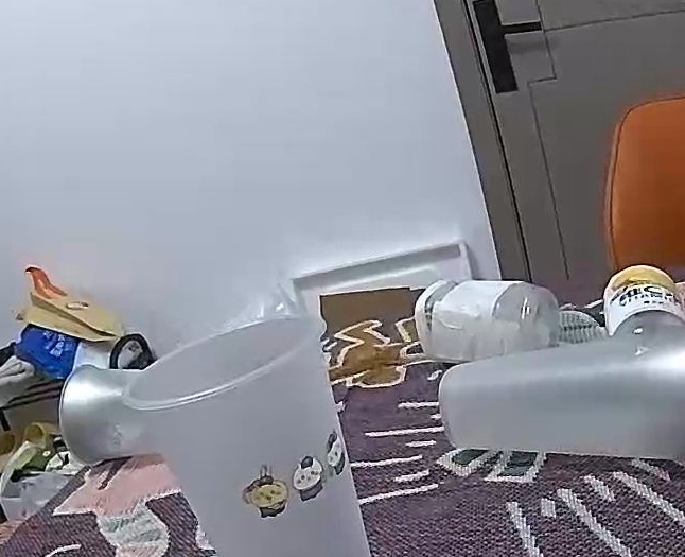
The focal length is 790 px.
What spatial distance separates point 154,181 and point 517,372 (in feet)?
5.661

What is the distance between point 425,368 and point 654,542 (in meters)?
0.308

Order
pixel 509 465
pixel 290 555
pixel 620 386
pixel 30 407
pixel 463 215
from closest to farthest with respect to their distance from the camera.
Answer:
1. pixel 290 555
2. pixel 620 386
3. pixel 509 465
4. pixel 463 215
5. pixel 30 407

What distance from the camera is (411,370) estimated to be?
63.3cm

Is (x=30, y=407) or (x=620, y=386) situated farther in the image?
(x=30, y=407)

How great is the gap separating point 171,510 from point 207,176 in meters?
1.575

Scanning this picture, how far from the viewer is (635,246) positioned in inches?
34.74

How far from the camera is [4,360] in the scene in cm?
209.0

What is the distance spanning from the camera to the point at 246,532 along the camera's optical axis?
0.291 meters

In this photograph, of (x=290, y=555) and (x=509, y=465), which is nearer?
(x=290, y=555)

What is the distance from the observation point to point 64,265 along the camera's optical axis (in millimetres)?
2139

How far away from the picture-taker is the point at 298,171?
1.961 m

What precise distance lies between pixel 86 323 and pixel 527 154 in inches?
46.99

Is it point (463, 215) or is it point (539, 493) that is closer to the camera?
point (539, 493)

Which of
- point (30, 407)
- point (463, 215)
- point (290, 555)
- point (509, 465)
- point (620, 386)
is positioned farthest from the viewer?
point (30, 407)

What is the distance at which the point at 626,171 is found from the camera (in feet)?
2.988

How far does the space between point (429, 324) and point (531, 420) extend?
0.183 m

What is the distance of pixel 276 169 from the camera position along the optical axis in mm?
1969

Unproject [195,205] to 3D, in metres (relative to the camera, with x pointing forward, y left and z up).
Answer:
(2.028, 0.376, 0.197)

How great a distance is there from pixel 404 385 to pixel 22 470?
1.587 m

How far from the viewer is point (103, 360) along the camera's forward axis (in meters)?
1.956

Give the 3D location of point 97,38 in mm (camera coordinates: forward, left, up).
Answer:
(1956, 630, 653)

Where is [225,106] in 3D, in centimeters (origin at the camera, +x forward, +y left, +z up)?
(194.8, 28.8, 43.8)
